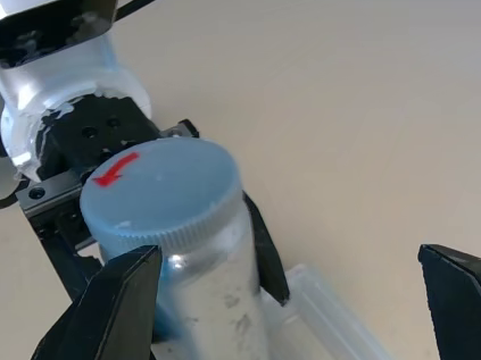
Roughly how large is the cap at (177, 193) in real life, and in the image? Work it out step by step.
Real size ≈ 5.0 cm
Endpoints: (84, 217), (239, 178)
Size in pixels = sqrt((239 - 84)^2 + (217 - 178)^2) = 160 px
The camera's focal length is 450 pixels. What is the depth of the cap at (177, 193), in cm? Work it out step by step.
Distance = focal length * real size / size in pixels = 450 * 5.0 / 160 = 14.1 cm
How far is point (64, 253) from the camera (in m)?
0.171
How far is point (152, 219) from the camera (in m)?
0.135
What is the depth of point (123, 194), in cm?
14.2
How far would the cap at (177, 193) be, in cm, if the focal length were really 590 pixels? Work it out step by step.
Distance = focal length * real size / size in pixels = 590 * 5.0 / 160 = 18.4 cm
